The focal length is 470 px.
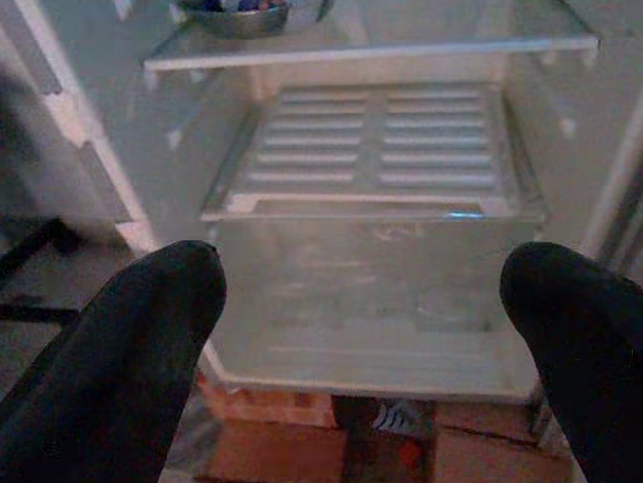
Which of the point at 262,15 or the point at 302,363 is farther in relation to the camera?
the point at 302,363

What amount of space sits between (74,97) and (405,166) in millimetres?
320

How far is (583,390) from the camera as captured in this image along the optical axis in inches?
2.94

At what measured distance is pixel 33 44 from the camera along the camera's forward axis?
31.5cm

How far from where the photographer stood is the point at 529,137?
505mm

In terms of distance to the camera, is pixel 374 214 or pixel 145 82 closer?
pixel 145 82

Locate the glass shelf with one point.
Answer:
[402,46]

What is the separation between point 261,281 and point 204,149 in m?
0.22

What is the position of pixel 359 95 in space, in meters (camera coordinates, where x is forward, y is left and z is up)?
(0.635, -0.051, 0.201)

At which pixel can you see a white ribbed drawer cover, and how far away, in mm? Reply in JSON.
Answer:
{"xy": [373, 155], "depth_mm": 529}

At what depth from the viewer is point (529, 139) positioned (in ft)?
1.66

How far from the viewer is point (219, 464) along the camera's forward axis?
736mm

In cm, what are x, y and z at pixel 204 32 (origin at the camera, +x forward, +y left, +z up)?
(43.2, 10.9, 19.5)

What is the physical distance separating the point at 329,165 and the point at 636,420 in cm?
47.7

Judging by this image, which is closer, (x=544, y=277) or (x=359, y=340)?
(x=544, y=277)

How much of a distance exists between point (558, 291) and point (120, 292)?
0.07 m

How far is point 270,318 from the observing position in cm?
68.4

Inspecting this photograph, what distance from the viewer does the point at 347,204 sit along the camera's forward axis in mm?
496

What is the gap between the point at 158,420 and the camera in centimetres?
7.3
